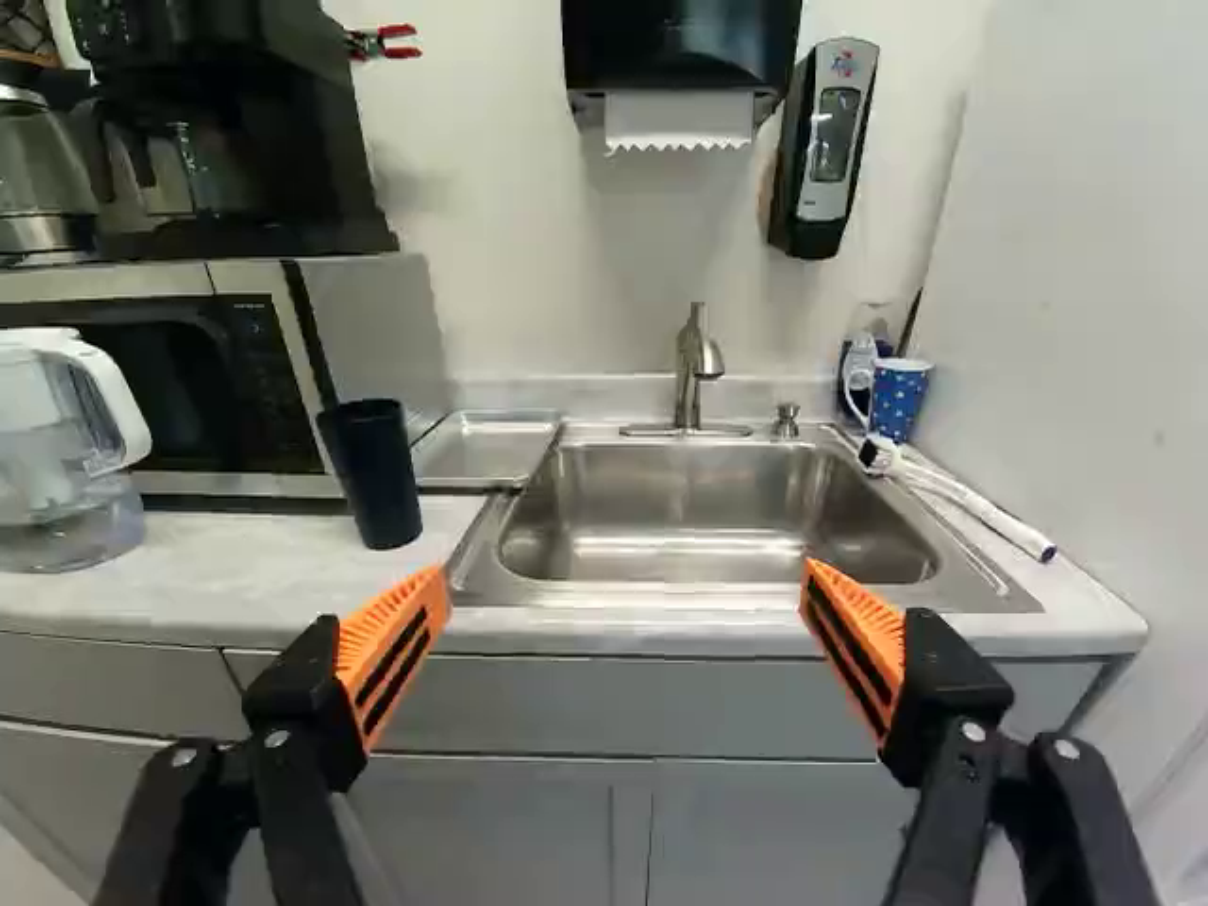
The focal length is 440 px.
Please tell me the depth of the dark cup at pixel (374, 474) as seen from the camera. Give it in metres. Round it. 0.47 metres
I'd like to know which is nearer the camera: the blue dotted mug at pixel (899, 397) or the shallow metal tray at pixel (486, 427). The blue dotted mug
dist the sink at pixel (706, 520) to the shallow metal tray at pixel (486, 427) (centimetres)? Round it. 46 centimetres
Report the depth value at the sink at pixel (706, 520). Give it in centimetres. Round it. 83 centimetres
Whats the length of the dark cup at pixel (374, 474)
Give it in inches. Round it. 7 inches
